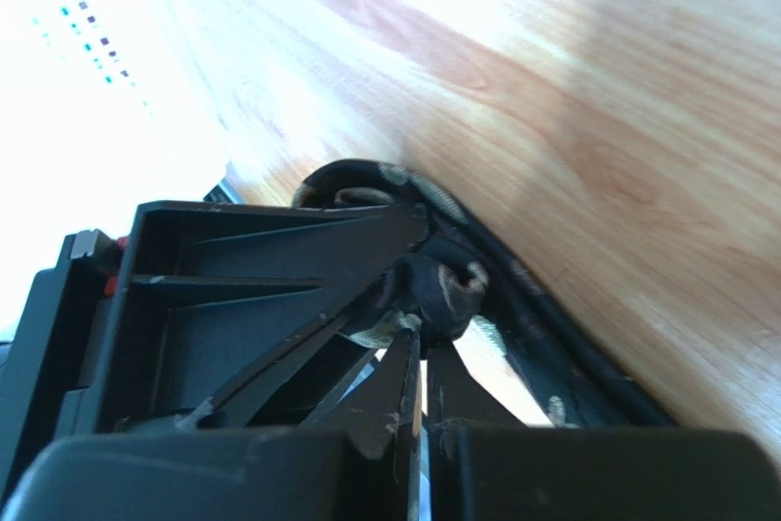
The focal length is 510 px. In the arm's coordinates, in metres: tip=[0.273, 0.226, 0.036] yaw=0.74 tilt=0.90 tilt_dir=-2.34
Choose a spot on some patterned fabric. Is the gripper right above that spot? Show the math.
Patterned fabric: pixel (461, 280)
Where the gripper would land: (475, 305)
Offset right in the image ≈ -0.004 m
Offset up in the image ≈ 0.012 m
Image right, in the arm's axes = (cos(yaw), sin(yaw)) = (cos(0.74), sin(0.74)) = (0.738, 0.674)
Image up, in the arm's axes = (-sin(yaw), cos(yaw)) = (-0.674, 0.738)
Move = offset right * image right + offset up * image up = -0.004 * (0.738, 0.674) + 0.012 * (-0.674, 0.738) = (-0.011, 0.006) m
New position = tip + move = (0.273, 0.226) + (-0.011, 0.006) = (0.262, 0.232) m
Distance to move = sqrt((-0.011)^2 + 0.006^2) = 0.013 m
Lined up (within 0.02 m)? 0.013 < 0.02, so yes
